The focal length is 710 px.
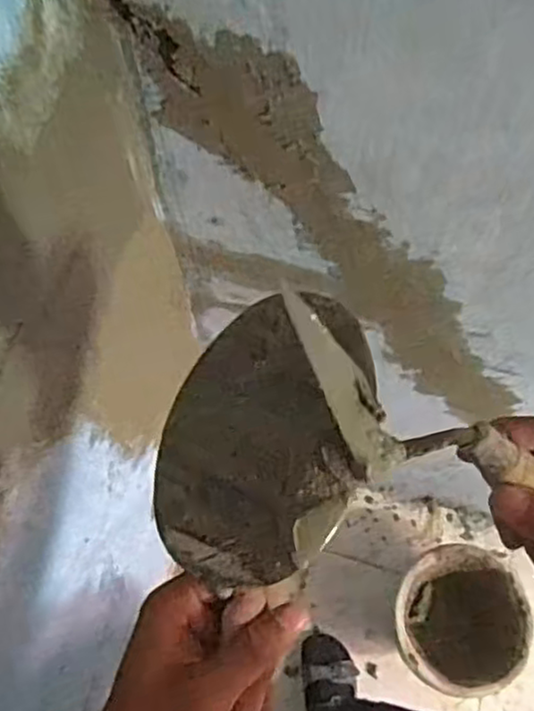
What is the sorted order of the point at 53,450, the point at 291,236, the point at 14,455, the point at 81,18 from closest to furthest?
the point at 81,18
the point at 14,455
the point at 53,450
the point at 291,236

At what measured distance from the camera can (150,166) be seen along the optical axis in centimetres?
58.6

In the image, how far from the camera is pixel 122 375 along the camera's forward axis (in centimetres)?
84.2

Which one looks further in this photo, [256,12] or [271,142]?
[271,142]

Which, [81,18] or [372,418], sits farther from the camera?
[81,18]

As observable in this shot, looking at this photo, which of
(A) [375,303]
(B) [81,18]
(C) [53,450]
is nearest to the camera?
(B) [81,18]

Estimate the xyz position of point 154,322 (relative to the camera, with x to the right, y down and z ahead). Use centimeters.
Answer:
(-12.9, -3.6, 82.5)

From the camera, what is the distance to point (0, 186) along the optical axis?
0.375 metres

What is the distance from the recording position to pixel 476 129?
44.4 centimetres

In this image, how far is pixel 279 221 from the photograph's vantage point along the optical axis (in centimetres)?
61.5

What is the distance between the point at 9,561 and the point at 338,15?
0.429 meters

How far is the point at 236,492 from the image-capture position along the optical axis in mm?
355

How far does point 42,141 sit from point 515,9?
254 mm

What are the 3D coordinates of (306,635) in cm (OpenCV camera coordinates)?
(8.1, 57.6, 140.6)

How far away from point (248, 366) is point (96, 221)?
193 millimetres

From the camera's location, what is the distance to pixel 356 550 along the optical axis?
1.459 meters

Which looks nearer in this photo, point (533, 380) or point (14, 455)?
point (14, 455)

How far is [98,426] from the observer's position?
64.6cm

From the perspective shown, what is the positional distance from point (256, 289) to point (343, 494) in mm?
471

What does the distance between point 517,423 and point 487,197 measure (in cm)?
22.1

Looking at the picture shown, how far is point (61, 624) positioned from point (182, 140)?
0.486 meters

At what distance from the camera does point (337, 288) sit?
0.680 metres

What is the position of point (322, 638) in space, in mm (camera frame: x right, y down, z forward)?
(113, 578, 1396)
